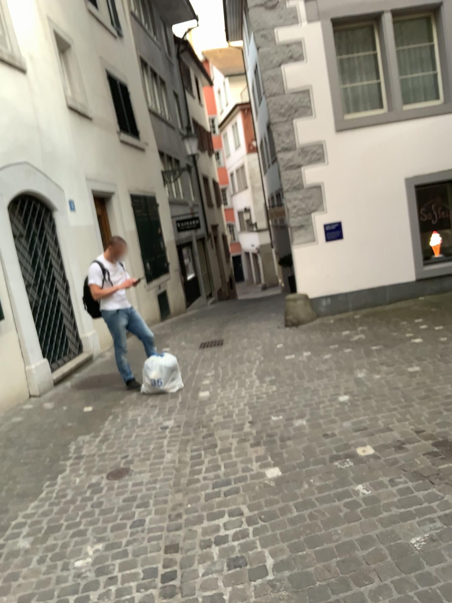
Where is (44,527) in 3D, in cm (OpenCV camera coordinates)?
(-106, 133, 296)

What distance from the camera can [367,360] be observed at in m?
4.95

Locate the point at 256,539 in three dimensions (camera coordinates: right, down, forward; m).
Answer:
(0.15, 1.18, 2.50)

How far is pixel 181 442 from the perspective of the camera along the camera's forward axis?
12.7 feet

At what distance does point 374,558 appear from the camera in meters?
2.18

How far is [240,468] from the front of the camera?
10.7 feet

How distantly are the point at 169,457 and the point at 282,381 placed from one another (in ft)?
5.16

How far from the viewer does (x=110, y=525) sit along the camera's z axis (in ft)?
9.46

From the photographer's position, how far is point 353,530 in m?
2.39

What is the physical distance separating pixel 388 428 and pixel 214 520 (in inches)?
52.2

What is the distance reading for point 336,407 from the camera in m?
3.91

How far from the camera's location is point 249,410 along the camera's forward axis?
4.28 m

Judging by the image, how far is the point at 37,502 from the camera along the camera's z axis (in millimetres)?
3291

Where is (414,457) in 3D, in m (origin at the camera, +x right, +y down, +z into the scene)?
(1.07, 0.90, 2.91)

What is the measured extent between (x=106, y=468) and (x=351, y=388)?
205 centimetres
